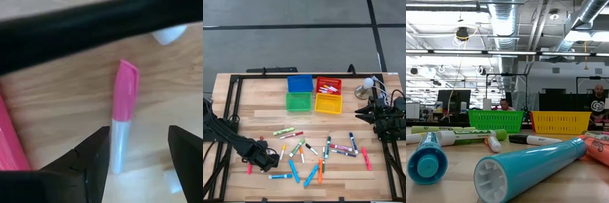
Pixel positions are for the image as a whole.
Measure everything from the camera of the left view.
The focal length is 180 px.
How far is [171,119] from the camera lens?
130mm

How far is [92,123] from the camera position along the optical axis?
128 millimetres

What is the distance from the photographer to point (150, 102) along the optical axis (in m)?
0.12

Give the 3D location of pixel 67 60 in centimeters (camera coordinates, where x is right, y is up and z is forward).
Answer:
(-1.9, 2.4, 10.9)

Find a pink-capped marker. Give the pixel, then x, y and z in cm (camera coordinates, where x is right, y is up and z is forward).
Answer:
[123,96], at (1.4, 0.3, 11.5)

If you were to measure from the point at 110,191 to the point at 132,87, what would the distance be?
0.331ft

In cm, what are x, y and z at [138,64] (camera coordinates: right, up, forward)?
(2.3, 2.3, 11.1)

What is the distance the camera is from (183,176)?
8.3 cm

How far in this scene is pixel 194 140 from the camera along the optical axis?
79 mm

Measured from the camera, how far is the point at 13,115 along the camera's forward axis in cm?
12.3

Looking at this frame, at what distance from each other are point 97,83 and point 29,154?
0.239 feet

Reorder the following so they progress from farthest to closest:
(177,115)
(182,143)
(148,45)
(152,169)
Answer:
(152,169) > (177,115) > (148,45) > (182,143)

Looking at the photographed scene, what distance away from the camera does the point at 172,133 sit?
96mm

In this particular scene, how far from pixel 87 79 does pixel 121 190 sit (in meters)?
0.11

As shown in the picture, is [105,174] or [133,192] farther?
[133,192]

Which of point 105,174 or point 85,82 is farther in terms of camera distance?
point 85,82

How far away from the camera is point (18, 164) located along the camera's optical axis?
0.13 m

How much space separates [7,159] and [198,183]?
0.11 meters
